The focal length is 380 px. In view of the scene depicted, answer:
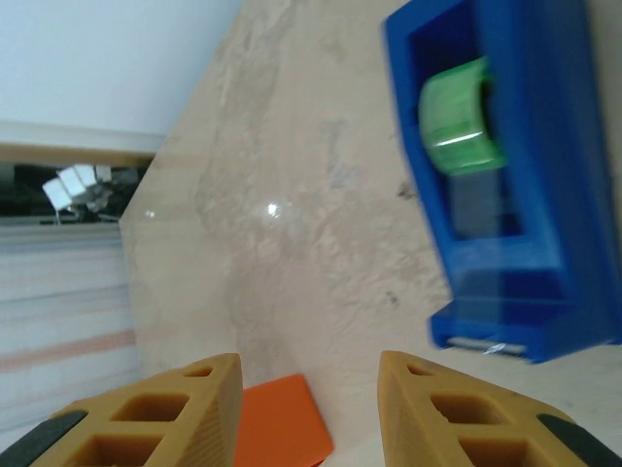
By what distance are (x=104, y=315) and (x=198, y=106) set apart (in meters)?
0.59

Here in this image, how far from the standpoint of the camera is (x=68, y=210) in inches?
123.47

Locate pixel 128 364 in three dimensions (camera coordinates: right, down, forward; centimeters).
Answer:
(-39.9, 29.5, 84.3)

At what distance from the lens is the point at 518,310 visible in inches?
5.51

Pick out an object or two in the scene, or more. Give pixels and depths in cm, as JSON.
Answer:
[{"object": "paper", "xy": [286, 422], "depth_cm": 30.8}, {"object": "green roll", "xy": [457, 117], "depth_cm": 13.2}, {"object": "tape dispenser", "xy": [505, 195], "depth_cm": 14.1}]

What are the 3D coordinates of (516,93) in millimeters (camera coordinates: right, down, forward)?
(68, -45, 125)

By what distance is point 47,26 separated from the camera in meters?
0.44

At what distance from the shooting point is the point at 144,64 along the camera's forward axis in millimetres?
531

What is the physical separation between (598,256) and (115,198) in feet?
11.26

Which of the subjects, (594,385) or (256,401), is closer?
(594,385)

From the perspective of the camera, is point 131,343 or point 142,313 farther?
point 131,343

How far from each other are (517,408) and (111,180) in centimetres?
324.2

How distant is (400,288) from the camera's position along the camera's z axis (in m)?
0.25

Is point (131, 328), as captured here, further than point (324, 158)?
Yes

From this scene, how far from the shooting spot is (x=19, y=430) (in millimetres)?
711

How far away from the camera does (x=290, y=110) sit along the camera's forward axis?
0.34 metres

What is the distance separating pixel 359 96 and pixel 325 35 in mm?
66

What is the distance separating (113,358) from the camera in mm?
831
